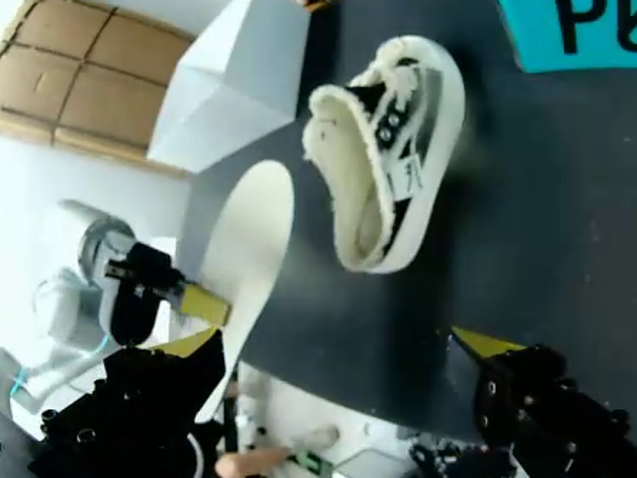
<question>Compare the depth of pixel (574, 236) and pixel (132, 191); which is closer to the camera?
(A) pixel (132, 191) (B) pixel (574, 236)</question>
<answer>(B)</answer>
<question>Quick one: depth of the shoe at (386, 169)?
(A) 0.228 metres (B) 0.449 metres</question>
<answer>(A)</answer>
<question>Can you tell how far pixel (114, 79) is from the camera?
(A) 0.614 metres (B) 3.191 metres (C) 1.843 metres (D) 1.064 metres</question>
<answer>(D)</answer>
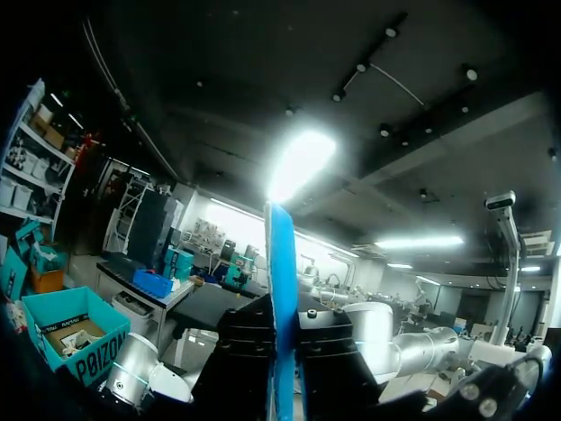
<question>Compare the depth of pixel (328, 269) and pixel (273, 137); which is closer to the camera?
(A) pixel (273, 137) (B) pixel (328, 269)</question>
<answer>(A)</answer>
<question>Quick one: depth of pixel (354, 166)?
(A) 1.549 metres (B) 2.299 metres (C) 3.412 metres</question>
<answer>(B)</answer>
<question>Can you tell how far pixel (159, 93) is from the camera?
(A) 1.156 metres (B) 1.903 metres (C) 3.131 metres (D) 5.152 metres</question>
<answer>(B)</answer>
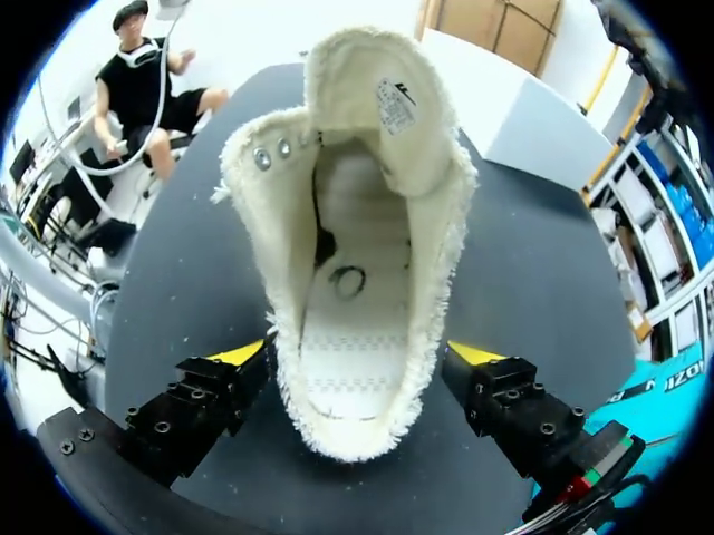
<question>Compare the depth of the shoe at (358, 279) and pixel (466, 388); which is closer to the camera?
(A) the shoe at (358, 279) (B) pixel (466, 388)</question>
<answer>(B)</answer>
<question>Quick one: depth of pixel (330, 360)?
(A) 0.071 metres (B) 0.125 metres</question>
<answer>(B)</answer>
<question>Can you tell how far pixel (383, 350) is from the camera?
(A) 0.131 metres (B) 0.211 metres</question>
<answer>(A)</answer>
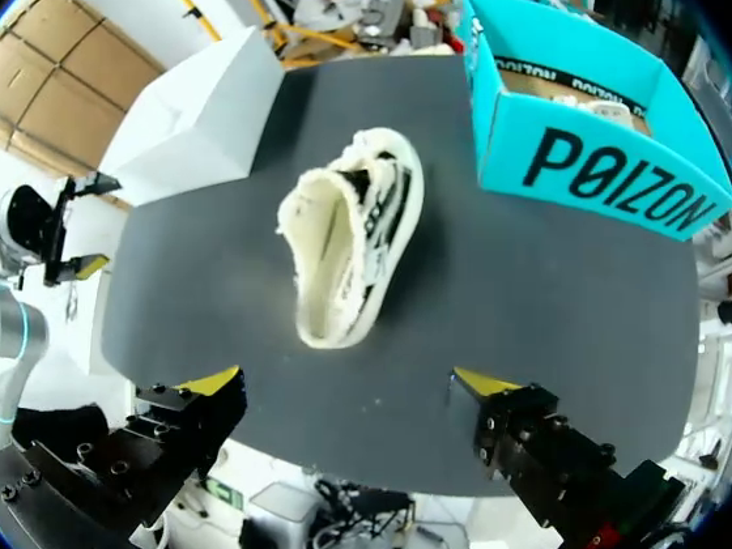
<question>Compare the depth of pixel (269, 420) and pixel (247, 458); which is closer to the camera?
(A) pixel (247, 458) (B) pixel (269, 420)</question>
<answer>(B)</answer>
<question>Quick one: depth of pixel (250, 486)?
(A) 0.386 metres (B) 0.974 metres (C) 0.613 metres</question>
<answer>(B)</answer>
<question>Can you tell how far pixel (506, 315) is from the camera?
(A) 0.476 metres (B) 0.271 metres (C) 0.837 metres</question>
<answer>(B)</answer>
